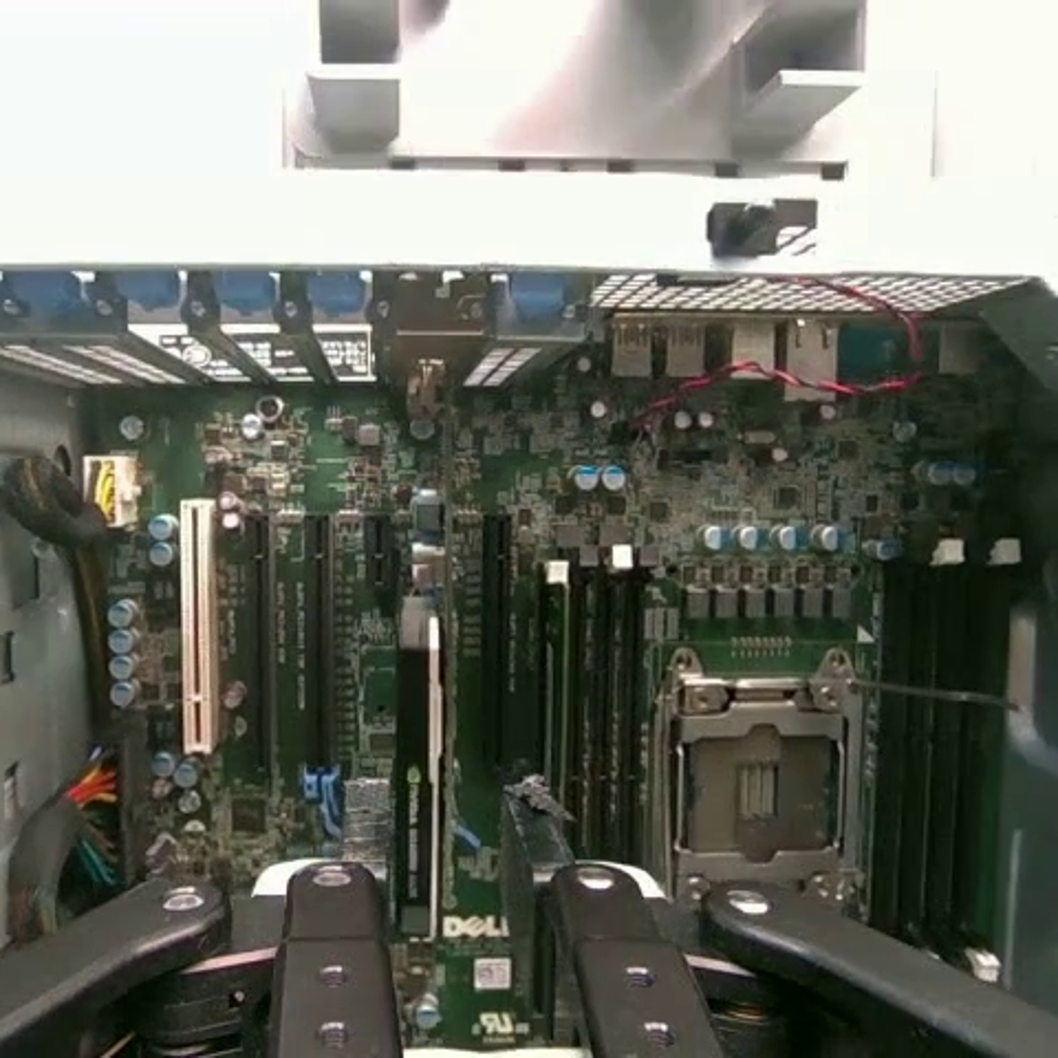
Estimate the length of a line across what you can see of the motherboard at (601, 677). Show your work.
Physical span ≈ 26.5 cm
Opposite edges: (139, 727), (882, 647)
Span in the image = √((882 − 139)² + (727 − 647)²) = 747 px
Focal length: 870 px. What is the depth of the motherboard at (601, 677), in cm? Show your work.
Distance from the camera = focal length × physical span / span in the image = 870 × 26.5 / 747 = 30.9 cm
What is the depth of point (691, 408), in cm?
30.0
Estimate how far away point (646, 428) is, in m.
0.290
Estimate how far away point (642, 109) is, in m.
0.311
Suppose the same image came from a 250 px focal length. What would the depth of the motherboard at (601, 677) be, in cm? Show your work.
Distance from the camera = focal length × physical span / span in the image = 250 × 26.5 / 747 = 8.9 cm
